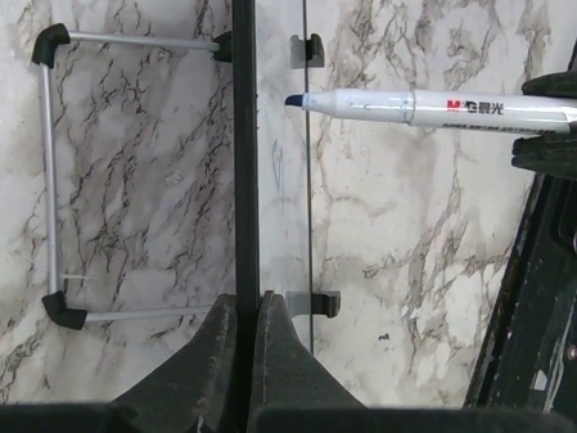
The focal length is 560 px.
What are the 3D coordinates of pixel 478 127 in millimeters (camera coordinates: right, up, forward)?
(51, 24, 151)

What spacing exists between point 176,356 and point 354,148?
30.9 cm

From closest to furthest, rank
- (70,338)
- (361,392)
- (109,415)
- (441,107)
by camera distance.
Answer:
(109,415), (441,107), (70,338), (361,392)

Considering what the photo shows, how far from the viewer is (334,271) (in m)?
0.37

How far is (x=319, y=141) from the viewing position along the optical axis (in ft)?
1.24

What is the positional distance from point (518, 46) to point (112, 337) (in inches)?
15.98

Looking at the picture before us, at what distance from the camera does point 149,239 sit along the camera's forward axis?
1.032 feet

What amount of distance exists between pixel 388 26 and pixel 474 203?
0.499 ft

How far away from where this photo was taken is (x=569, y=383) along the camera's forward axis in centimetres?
47.7

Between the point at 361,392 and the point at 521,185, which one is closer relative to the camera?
the point at 361,392

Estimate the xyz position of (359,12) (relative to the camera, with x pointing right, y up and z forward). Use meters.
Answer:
(0.050, 0.146, 0.403)

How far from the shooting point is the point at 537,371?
0.46 meters

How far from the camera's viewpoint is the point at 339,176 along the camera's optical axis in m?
0.38

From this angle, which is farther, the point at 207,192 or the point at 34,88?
the point at 207,192

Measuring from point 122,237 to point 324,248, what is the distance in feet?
0.44

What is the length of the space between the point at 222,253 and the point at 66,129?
0.368ft

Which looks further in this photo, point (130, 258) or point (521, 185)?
point (521, 185)

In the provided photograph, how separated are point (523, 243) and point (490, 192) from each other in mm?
56

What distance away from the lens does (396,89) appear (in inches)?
16.28

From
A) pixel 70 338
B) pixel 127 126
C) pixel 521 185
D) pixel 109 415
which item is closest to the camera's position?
pixel 109 415

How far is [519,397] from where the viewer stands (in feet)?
1.47

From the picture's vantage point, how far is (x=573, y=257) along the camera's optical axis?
1.613 feet

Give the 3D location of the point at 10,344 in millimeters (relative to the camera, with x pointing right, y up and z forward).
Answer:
(-141, -65, 276)
